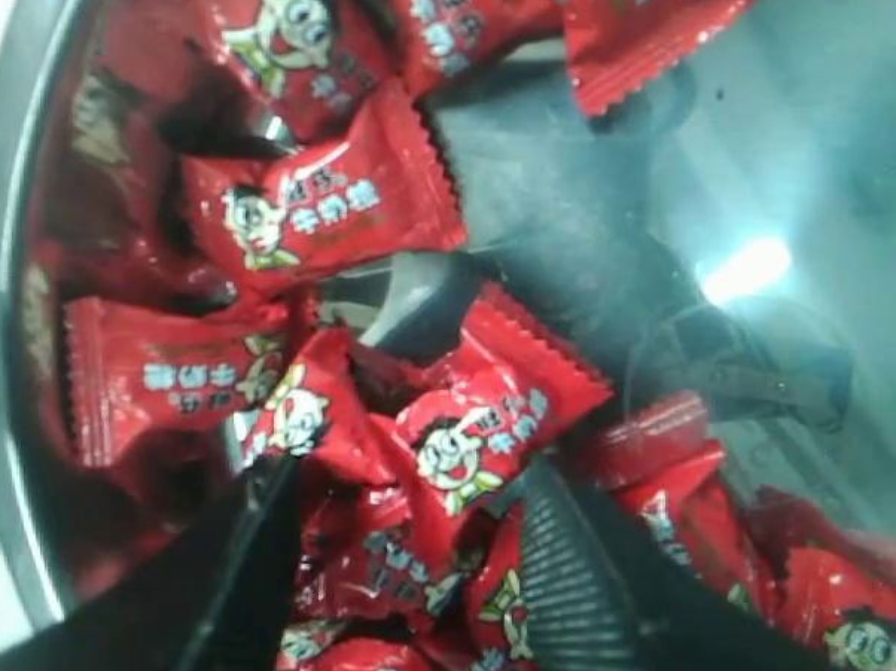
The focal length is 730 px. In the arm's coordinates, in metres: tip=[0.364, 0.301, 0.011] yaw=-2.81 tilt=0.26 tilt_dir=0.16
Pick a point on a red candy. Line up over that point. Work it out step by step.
Red candy: pixel (362, 198)
Spot straight below the gripper: (413, 502)
Gap right in the picture ≈ -0.011 m
Gap up in the picture ≈ 0.048 m
Picture right, in the arm's axes = (cos(yaw), sin(yaw)) = (cos(-2.81), sin(-2.81)) = (-0.946, -0.326)
Picture up, in the arm's axes = (-sin(yaw), cos(yaw)) = (0.326, -0.946)
Move = gap right · picture right + gap up · picture up = -0.011 · (-0.946, -0.326) + 0.048 · (0.326, -0.946) = (0.026, -0.042) m
New position = tip + move = (0.364, 0.301) + (0.026, -0.042) = (0.390, 0.259) m
Distance to move = √(0.026² + (-0.042)²) = 0.049 m
Lined up to begin with (within 0.02 m)? 0.049 ≥ 0.02, so no
